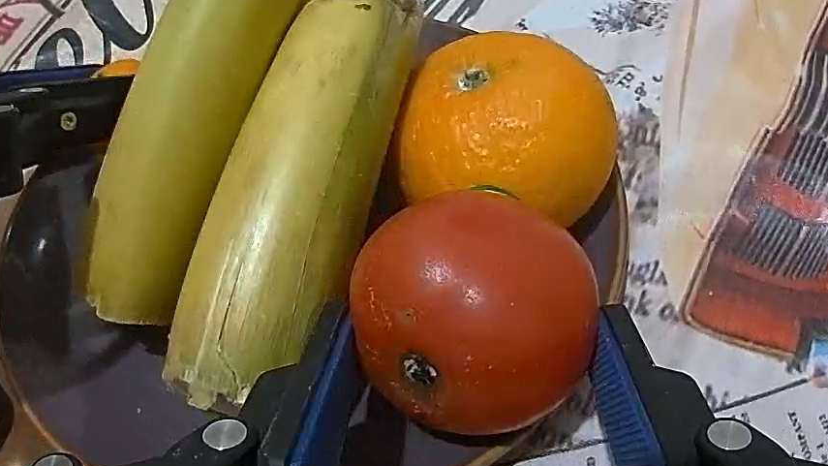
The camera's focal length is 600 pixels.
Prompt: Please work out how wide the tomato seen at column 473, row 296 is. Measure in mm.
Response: 46

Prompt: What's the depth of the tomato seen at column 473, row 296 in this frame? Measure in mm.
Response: 98

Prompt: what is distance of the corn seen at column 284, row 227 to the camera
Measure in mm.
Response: 120

